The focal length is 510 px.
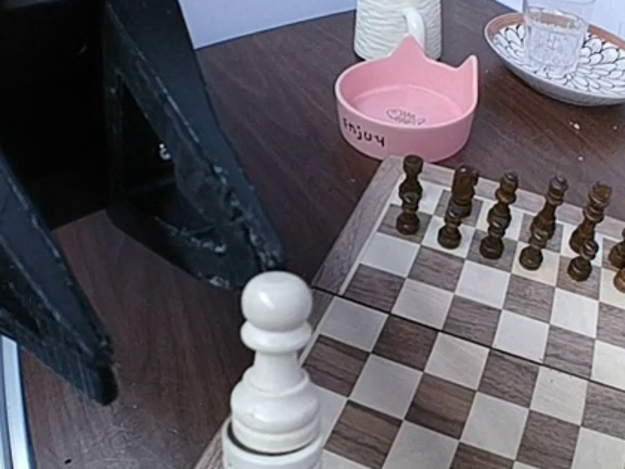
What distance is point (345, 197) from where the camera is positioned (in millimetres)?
392

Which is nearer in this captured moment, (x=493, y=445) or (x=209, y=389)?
(x=493, y=445)

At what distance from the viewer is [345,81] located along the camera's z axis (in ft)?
1.484

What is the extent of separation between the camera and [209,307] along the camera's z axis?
323mm

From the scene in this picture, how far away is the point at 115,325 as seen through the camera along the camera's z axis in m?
0.314

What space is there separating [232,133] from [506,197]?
259mm

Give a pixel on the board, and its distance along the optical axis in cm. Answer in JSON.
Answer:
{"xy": [481, 371], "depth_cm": 25.6}

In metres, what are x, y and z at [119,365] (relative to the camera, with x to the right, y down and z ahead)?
(-0.119, 0.082, 0.293)

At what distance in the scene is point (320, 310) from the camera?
0.288 metres

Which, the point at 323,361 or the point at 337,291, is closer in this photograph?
the point at 323,361

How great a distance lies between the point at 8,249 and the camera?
0.219 ft

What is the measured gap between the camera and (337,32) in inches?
24.18

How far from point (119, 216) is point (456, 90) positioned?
1.268ft

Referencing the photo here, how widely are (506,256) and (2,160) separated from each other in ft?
0.978

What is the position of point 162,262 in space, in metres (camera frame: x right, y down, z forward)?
(-0.107, 0.020, 0.351)

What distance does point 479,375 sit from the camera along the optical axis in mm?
254

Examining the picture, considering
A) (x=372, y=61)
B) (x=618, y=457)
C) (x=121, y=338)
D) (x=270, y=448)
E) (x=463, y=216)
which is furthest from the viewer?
(x=372, y=61)

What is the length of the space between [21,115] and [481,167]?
1.230 feet
